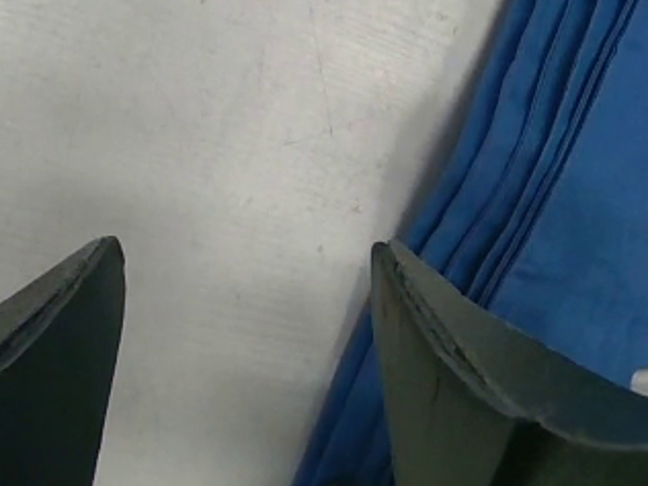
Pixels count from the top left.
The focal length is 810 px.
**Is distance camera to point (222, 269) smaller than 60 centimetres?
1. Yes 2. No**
1

